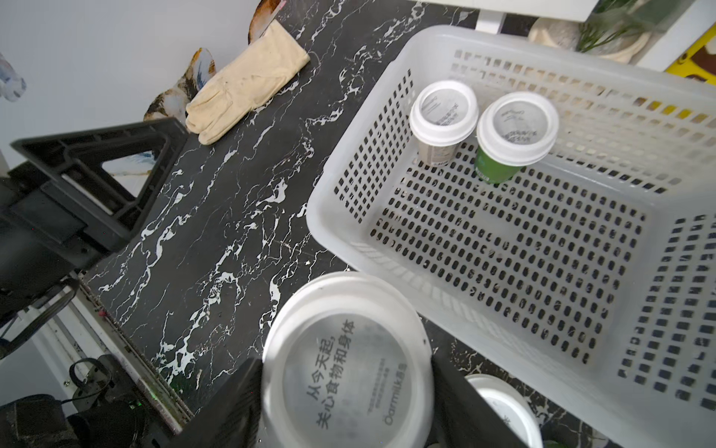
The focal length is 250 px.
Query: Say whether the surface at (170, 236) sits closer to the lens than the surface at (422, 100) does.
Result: no
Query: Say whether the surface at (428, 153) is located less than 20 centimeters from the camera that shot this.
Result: no
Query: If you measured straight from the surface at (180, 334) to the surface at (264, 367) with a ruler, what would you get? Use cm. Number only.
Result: 34.0
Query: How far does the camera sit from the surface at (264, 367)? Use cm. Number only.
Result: 10.0
